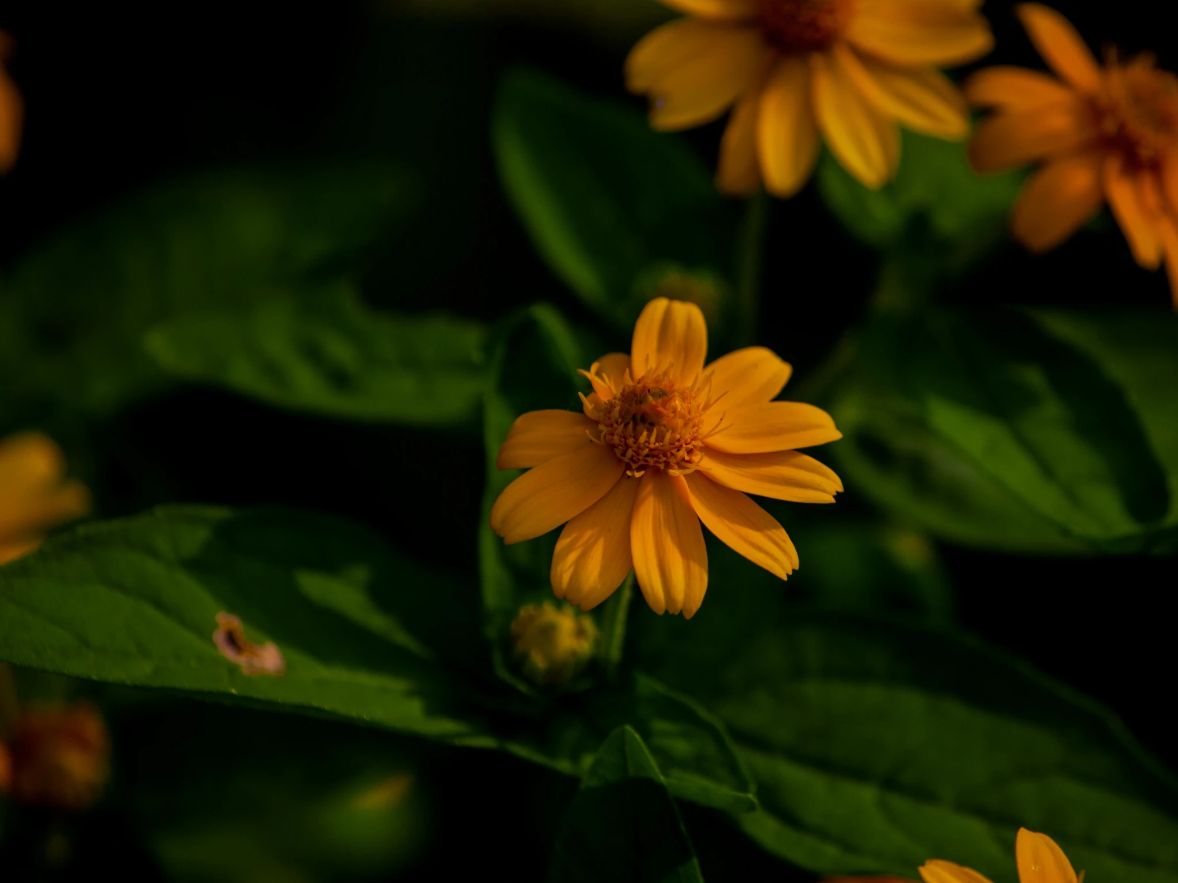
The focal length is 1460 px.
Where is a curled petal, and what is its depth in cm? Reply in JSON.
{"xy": [668, 546], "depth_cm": 11.2}
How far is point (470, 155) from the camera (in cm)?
20.5
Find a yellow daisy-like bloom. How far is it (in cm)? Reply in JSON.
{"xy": [664, 466], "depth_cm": 11.6}
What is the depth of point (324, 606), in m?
0.122
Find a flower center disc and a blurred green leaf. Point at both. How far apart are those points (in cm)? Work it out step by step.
Flower center disc: at (652, 425), depth ~ 11.5 cm
Blurred green leaf: at (330, 358), depth ~ 14.8 cm
Gap in the image plane ~ 3.4 cm
Depth gap = 14.8 - 11.5 = 3.3 cm
Total distance = sqrt(gap in the image plane**2 + depth gap**2) = sqrt(3.4**2 + 3.3**2) = 4.7 cm
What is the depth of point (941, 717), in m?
0.131
